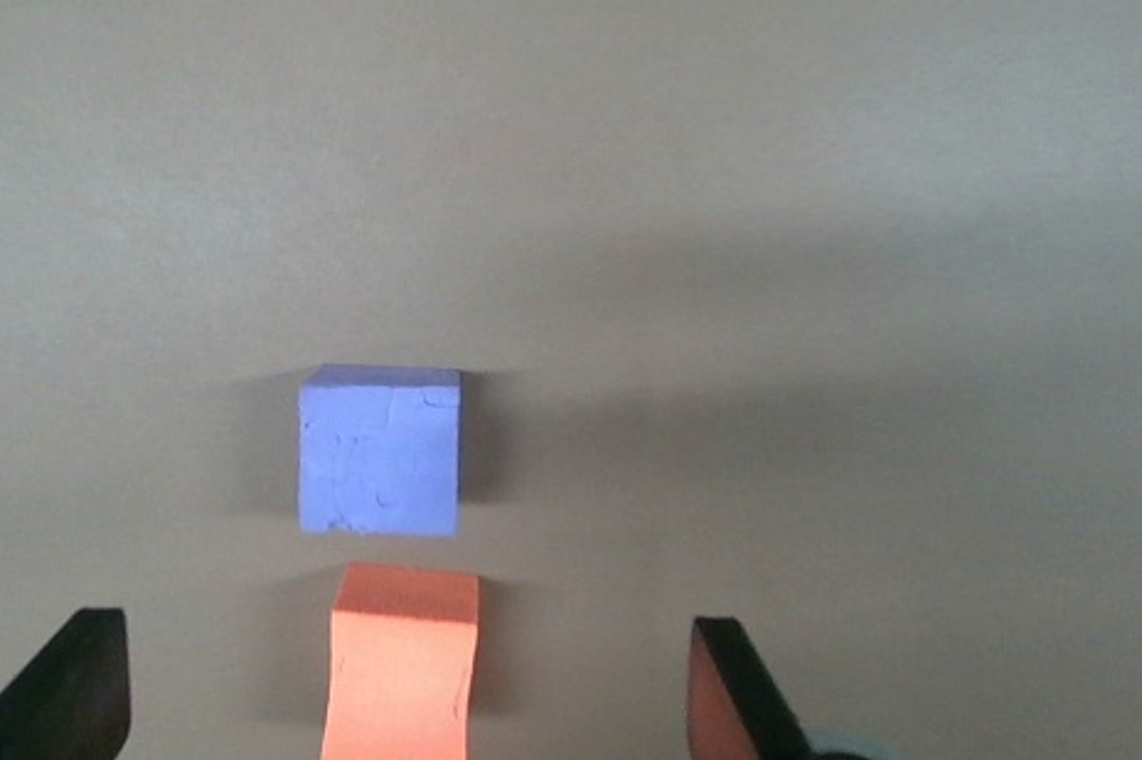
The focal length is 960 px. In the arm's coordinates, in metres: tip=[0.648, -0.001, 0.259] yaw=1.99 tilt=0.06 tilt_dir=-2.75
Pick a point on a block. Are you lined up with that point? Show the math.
Block: pixel (377, 424)
Going straight down, the gripper lands at: (444, 455)
Offset right in the image ~ -0.025 m
Offset up in the image ~ 0.012 m
Image right, in the arm's axes = (cos(yaw), sin(yaw)) = (cos(1.99), sin(1.99)) = (-0.407, 0.913)
Image up, in the arm's axes = (-sin(yaw), cos(yaw)) = (-0.913, -0.407)
Move = offset right * image right + offset up * image up = -0.025 * (-0.407, 0.913) + 0.012 * (-0.913, -0.407) = (-0.001, -0.028) m
Goal = tip + move = (0.648, -0.001) + (-0.001, -0.028) = (0.647, -0.029) m
Length of the move = sqrt((-0.001)**2 + (-0.028)**2) = 0.028 m
Lined up (within 0.02 m)? 0.028 >= 0.02, so no
